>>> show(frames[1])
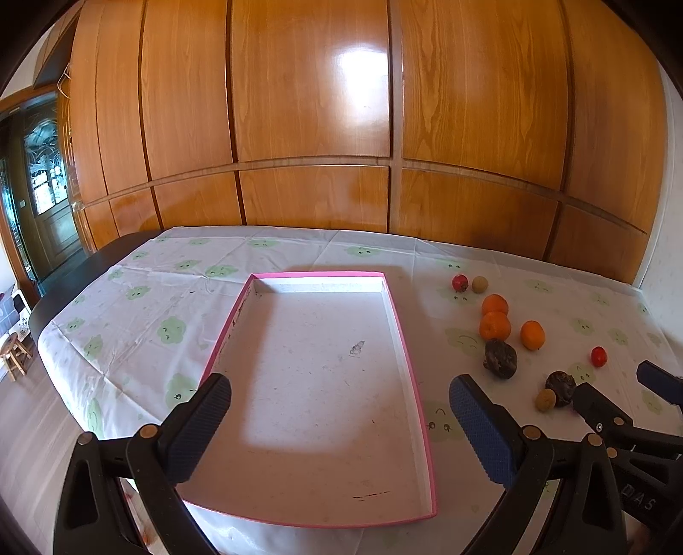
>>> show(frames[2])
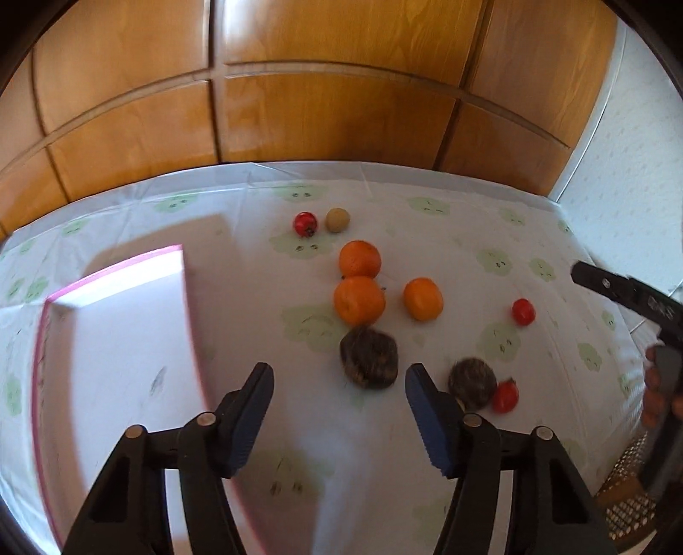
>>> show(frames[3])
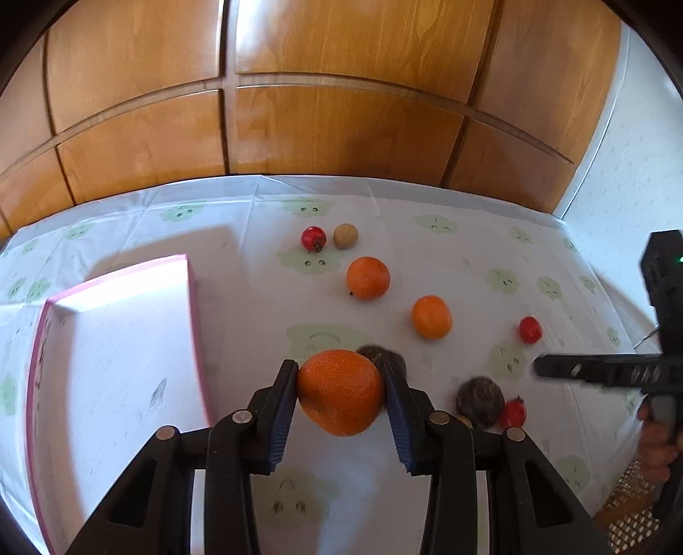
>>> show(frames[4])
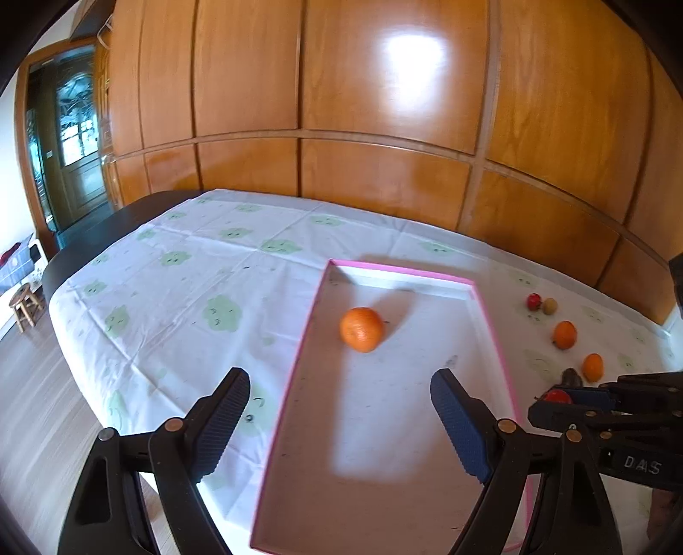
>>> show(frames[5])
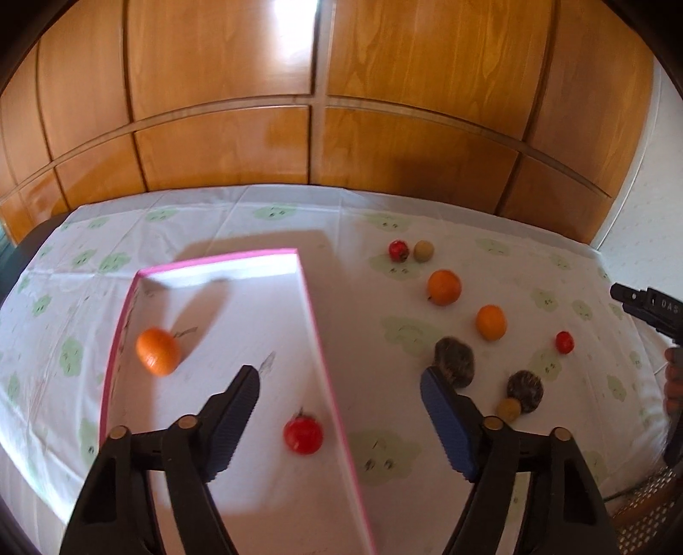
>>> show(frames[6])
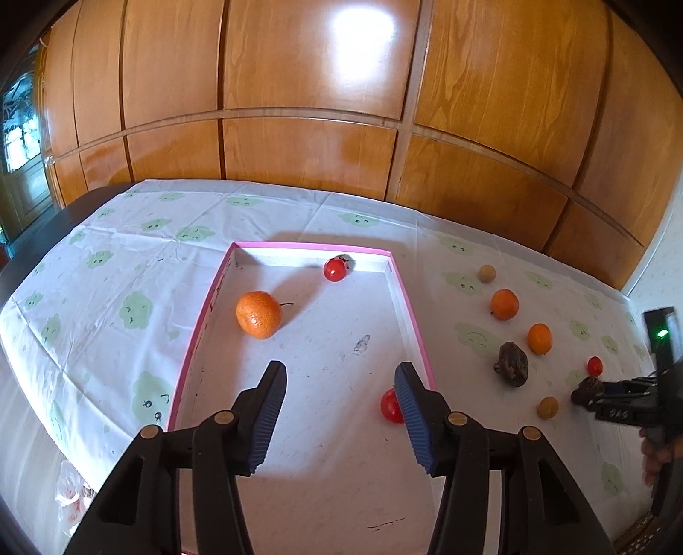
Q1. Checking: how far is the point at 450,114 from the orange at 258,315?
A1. 44.4 cm.

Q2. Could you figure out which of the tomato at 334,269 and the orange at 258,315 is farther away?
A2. The tomato.

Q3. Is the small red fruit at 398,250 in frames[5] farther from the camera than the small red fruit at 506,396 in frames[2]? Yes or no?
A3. Yes.

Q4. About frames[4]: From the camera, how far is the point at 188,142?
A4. 61.2 cm.

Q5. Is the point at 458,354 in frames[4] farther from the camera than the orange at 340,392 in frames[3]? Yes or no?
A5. Yes.

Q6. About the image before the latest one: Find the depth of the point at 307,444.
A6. 15.4 cm.

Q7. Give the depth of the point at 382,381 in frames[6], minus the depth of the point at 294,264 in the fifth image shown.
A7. -5.7 cm.

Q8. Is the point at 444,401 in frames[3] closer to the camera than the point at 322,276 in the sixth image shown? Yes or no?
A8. Yes.

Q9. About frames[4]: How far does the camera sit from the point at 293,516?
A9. 12.9 cm.

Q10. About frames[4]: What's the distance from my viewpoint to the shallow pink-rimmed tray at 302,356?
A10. 22.0 cm.

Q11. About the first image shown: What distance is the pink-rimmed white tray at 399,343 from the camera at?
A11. 26.1 cm.

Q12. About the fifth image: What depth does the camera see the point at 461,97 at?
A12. 30.1 cm.

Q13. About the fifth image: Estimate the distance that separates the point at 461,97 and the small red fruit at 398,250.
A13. 29.9 cm.

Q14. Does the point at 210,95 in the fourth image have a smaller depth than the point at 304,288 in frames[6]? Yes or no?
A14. No.

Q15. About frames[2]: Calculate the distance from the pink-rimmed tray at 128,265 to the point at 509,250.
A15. 46.3 cm.

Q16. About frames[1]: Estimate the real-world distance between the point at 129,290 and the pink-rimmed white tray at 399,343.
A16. 50.7 cm.

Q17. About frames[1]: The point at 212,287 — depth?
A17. 38.8 cm.

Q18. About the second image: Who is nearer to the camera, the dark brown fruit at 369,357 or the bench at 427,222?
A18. The dark brown fruit.

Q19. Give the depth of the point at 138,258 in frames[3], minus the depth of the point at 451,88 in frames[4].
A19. -9.9 cm.

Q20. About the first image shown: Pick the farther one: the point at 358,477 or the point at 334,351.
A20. The point at 334,351.

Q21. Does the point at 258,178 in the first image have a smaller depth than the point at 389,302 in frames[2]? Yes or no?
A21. No.

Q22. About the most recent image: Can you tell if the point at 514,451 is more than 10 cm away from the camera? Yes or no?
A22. No.

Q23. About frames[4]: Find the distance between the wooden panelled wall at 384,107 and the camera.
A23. 40.2 cm.

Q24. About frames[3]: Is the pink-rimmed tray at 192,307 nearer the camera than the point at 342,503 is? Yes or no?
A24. No.

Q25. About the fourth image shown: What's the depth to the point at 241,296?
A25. 30.2 cm.

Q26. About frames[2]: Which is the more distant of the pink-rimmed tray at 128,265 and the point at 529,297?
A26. The point at 529,297.

